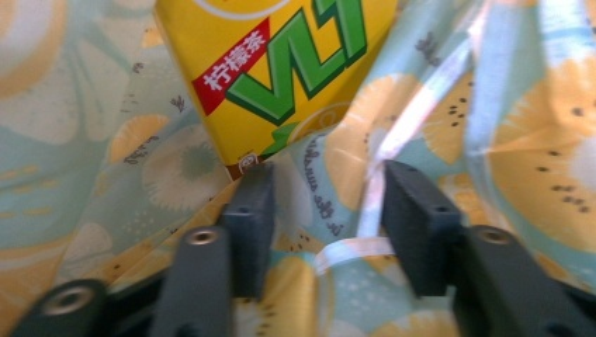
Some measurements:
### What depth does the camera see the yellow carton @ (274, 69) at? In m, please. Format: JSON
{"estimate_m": 0.086}

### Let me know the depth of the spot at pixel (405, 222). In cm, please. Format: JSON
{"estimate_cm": 7.5}

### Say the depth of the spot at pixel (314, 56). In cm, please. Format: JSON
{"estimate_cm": 9.0}

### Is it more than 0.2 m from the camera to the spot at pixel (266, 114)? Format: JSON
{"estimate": false}

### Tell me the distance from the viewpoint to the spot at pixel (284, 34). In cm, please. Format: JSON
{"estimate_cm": 7.8}

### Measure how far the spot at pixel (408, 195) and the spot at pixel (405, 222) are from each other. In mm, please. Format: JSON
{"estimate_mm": 7}

